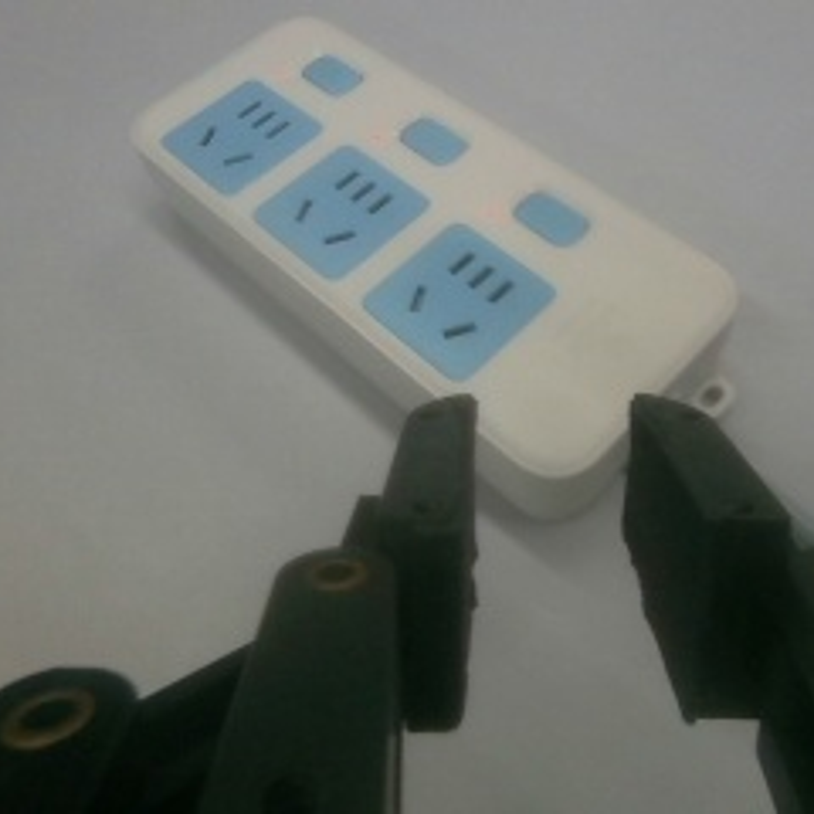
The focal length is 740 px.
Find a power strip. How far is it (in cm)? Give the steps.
Pixel: (476, 276)
Opposite edges: (350, 358), (530, 150)
Apparent span = sqrt((530 - 350)^2 + (358 - 150)^2) = 275 px
Physical span: about 7.2 cm
Distance from the camera = focal length * physical span / apparent span = 740 * 7.2 / 275 = 19.4 cm
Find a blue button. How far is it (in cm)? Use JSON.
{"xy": [554, 222], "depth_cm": 18.3}
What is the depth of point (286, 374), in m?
0.20
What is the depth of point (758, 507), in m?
0.07
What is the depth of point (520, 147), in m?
0.20
